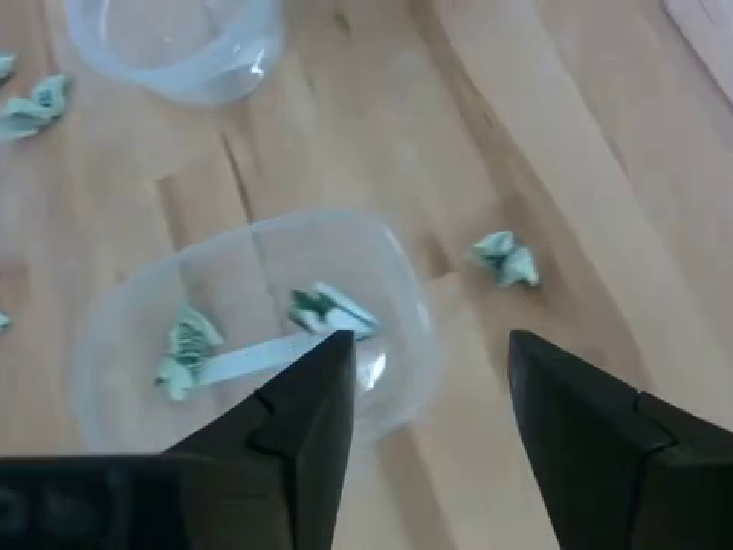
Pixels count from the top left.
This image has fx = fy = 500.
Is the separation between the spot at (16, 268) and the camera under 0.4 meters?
Yep.
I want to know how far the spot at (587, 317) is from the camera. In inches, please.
The depth is 8.3 inches.
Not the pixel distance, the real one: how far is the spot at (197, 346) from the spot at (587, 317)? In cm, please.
approx 18.3 centimeters
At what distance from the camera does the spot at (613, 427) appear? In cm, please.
Its depth is about 6.5 centimeters.
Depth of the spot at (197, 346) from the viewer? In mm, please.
That's 249 millimeters.
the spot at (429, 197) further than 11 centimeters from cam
Yep.
